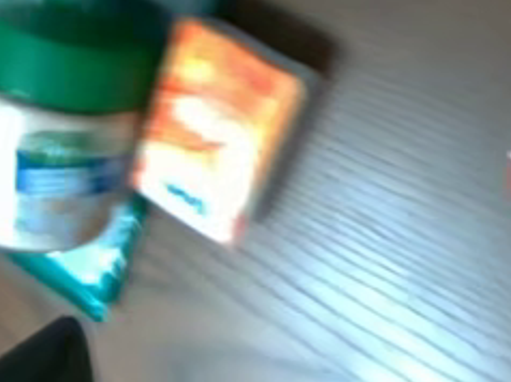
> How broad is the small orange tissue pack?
Maybe 55 mm.
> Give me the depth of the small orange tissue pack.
The small orange tissue pack sits about 257 mm away.
